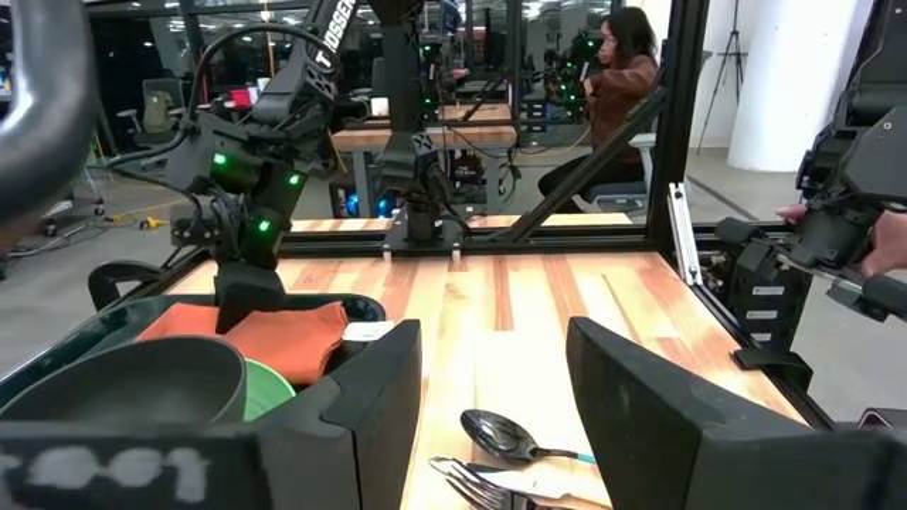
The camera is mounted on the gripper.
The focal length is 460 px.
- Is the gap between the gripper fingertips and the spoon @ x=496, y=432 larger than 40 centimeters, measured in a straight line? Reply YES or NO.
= NO.
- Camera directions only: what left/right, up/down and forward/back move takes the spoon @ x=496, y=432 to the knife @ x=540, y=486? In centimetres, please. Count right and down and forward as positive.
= (3.0, 3.0, -2.4)
